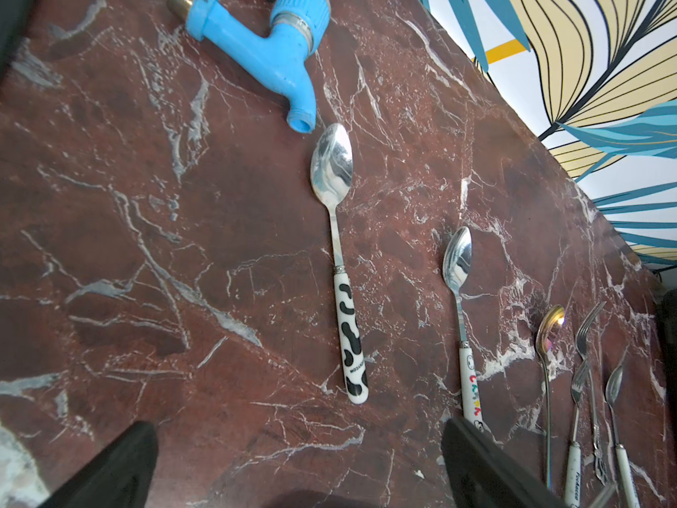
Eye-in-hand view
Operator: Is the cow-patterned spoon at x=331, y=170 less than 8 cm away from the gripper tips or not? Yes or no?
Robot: no
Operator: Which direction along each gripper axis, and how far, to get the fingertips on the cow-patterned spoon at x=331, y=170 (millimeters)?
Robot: right by 23 mm / up by 45 mm / forward by 154 mm
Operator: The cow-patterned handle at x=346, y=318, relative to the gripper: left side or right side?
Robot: right
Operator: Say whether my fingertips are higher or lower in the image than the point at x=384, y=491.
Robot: higher
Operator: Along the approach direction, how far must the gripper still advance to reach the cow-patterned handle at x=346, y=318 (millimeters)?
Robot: 106 mm
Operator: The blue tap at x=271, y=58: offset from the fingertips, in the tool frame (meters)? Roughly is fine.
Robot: left by 0.02 m / up by 0.11 m / forward by 0.17 m
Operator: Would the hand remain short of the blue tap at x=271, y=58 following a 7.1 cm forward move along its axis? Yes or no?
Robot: yes
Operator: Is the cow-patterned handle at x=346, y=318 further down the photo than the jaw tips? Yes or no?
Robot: no
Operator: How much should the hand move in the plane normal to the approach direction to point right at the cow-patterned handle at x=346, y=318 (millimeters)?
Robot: right by 33 mm / down by 39 mm
